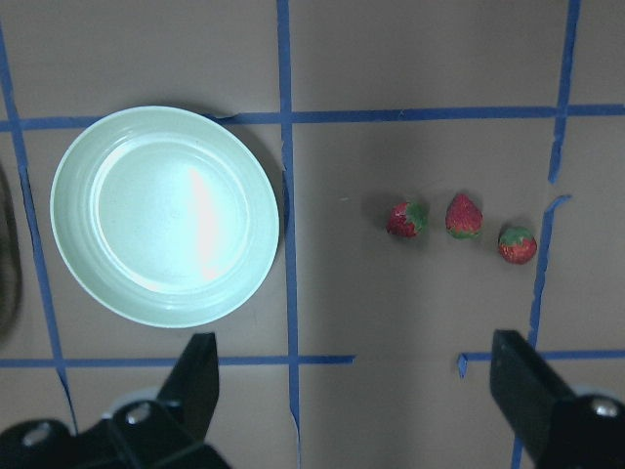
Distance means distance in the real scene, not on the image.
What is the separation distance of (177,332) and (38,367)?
0.497 ft

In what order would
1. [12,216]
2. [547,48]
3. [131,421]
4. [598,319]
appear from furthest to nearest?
1. [598,319]
2. [12,216]
3. [547,48]
4. [131,421]

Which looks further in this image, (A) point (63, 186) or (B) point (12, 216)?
(B) point (12, 216)

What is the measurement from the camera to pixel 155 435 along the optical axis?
9.1 centimetres

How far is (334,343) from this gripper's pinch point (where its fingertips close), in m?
0.306

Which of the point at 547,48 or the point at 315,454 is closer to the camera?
the point at 547,48

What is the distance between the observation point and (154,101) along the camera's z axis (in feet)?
1.281

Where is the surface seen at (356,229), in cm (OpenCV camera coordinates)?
(3.4, -0.4, 42.3)

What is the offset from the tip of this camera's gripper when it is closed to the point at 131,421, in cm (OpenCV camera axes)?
(-5.1, 0.1, -6.4)

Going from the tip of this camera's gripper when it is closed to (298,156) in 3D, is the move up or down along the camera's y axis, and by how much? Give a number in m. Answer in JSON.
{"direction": "up", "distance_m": 0.106}

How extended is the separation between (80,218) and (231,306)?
156mm

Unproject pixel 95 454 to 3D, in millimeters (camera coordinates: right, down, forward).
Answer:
(-46, 46, 94)

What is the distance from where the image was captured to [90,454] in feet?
0.308

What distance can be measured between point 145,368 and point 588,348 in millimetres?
449

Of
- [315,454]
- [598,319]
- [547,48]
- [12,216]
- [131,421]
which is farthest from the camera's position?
[315,454]

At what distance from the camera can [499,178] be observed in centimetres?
41.0

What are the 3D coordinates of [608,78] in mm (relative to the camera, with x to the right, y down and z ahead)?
(246, -131, 387)

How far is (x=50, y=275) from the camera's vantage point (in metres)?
0.435

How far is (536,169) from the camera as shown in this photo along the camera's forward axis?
0.408m

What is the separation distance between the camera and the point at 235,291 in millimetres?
422

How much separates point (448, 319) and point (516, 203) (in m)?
0.127

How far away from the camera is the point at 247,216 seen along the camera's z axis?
0.411 m

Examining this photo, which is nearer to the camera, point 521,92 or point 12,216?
point 521,92

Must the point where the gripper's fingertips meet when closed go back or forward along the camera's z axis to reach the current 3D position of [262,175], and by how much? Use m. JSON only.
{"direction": "forward", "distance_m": 0.225}

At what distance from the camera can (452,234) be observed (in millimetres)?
403

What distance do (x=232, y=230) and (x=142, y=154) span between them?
4.00 inches

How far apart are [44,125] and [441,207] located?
359 millimetres
